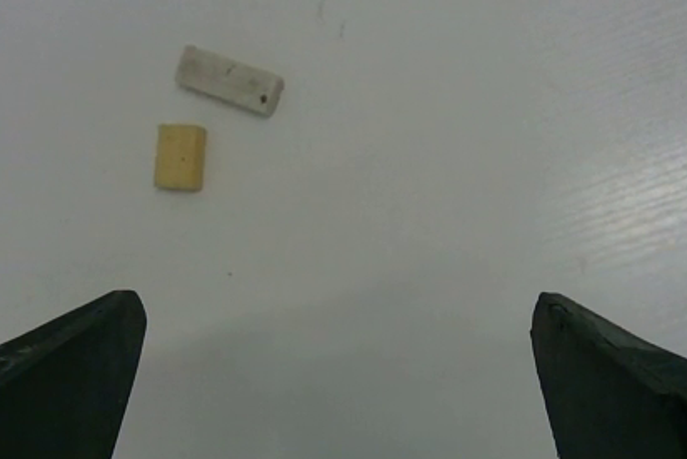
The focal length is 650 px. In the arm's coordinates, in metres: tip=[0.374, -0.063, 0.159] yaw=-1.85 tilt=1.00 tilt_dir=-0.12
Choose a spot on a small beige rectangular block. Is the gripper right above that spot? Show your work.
Small beige rectangular block: at (182, 141)
Going straight down, the gripper lands at: (432, 297)
Error right in the image ≈ -0.121 m
Error up in the image ≈ 0.079 m
Image right, in the arm's axes = (cos(yaw), sin(yaw)) = (cos(-1.85), sin(-1.85)) = (-0.276, -0.961)
Image up, in the arm's axes = (-sin(yaw), cos(yaw)) = (0.961, -0.276)
Move = error right × image right + error up × image up = -0.121 × (-0.276, -0.961) + 0.079 × (0.961, -0.276) = (0.109, 0.094) m
Goal = tip + move = (0.374, -0.063) + (0.109, 0.094) = (0.483, 0.031) m
Distance to move = √(0.109² + 0.094²) = 0.144 m
Lined up (within 0.02 m)? 0.144 ≥ 0.02, so no
